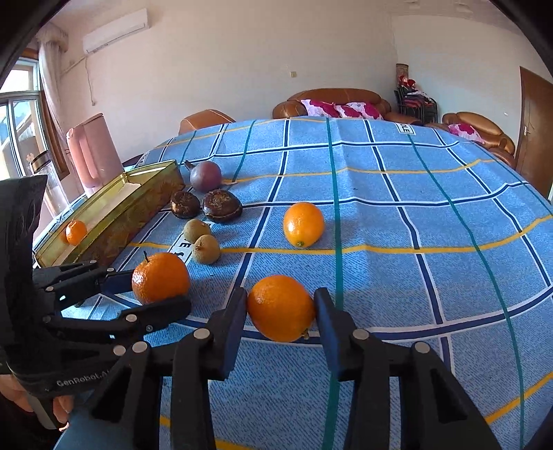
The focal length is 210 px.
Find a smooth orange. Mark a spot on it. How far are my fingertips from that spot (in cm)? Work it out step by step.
Where the fingertips would meet: at (280, 296), depth: about 12.9 cm
Smooth orange: at (280, 308), depth: about 10.2 cm
Forward = object depth - fingertip depth = 10.2 - 12.9 = -2.7 cm
Right of the fingertips: about 0.0 cm
Down from the fingertips: about -0.1 cm
Straight-line distance = sqrt(forward^2 + right^2 + down^2) = sqrt((-2.7)^2 + 0.0^2 + (-0.1)^2) = 2.7 cm
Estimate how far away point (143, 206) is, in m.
0.260
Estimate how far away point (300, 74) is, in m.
2.256
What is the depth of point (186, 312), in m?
0.132
